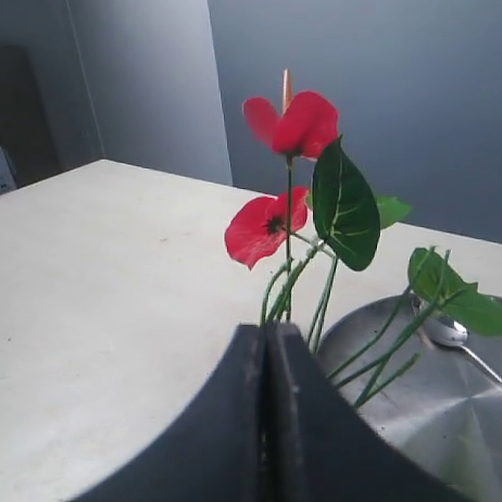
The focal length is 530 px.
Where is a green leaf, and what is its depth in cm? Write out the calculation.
Location: (344, 209)
Endpoints: (316, 162), (372, 260)
Span in the image = √((372 - 316)² + (260 - 162)²) = 113 px
True span ≈ 7.1 cm
Distance from the camera = focal length × true span / span in the image = 530 × 7.1 / 113 = 33.3 cm
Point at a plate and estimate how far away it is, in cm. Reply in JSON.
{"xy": [449, 417], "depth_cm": 41.2}
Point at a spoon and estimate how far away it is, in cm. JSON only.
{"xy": [449, 334], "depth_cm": 48.4}
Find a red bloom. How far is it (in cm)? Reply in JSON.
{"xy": [255, 233], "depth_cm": 38.4}
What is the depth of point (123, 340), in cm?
54.1
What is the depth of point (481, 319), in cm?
33.4
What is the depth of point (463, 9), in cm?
82.0
